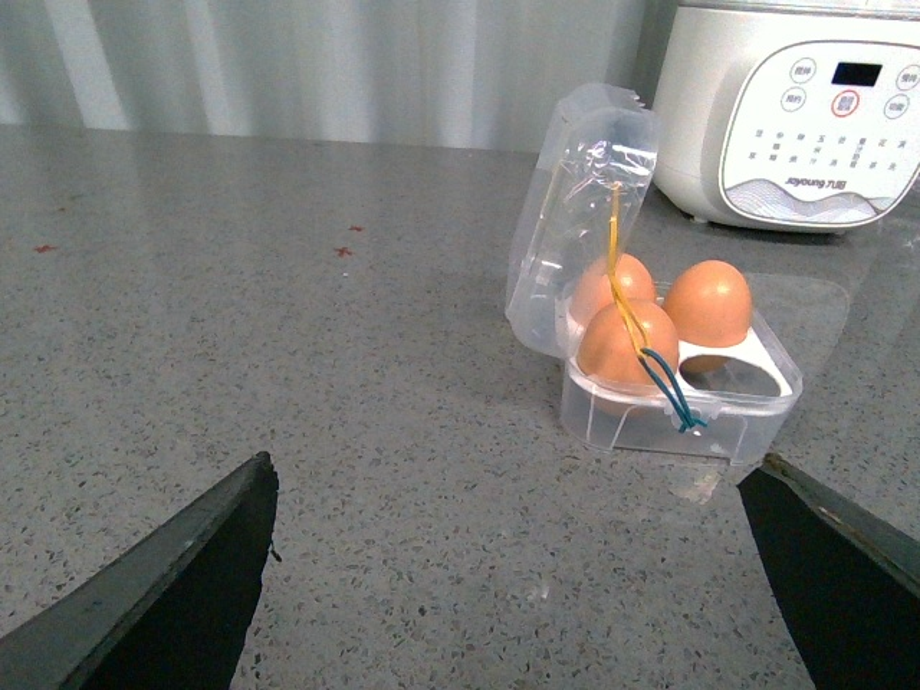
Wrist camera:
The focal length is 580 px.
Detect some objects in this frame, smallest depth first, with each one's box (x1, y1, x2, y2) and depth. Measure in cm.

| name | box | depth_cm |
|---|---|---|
| clear plastic egg carton | [506, 83, 802, 464] | 19.0 |
| brown egg | [576, 300, 678, 385] | 23.4 |
| brown egg | [663, 260, 753, 348] | 26.6 |
| white kitchen appliance | [654, 0, 920, 233] | 42.2 |

